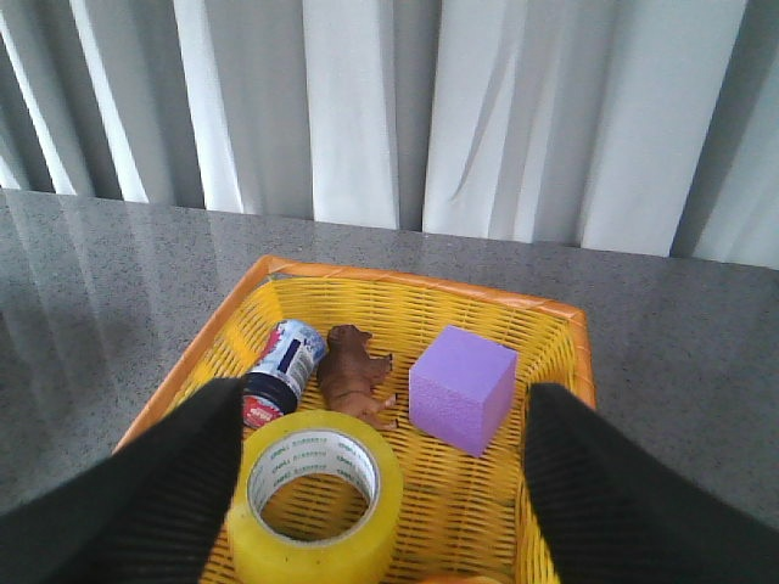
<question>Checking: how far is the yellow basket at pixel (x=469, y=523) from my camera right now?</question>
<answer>409 mm</answer>
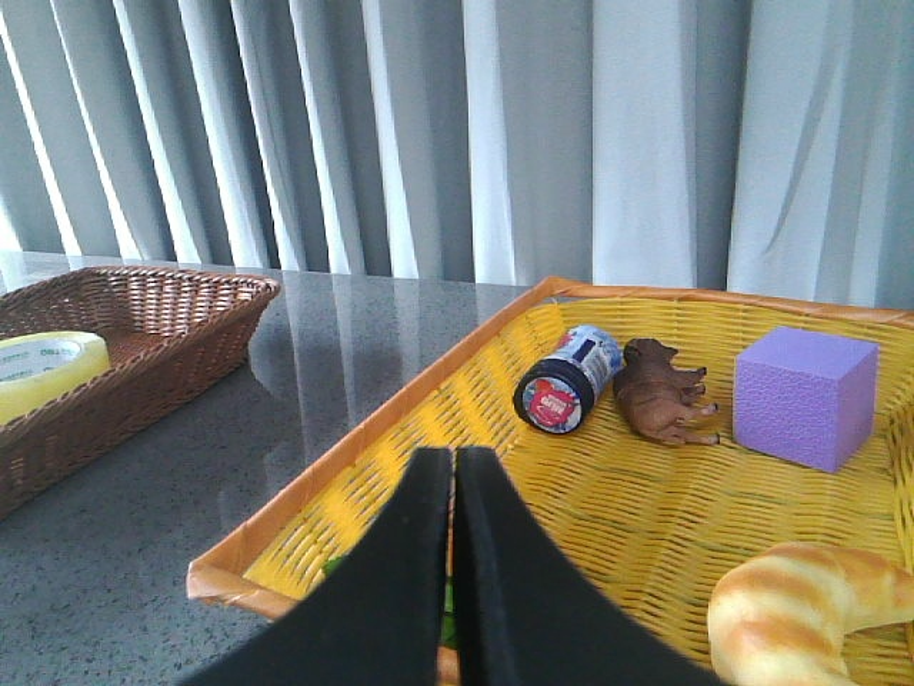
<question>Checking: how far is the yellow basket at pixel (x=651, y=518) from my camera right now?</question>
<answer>386 mm</answer>
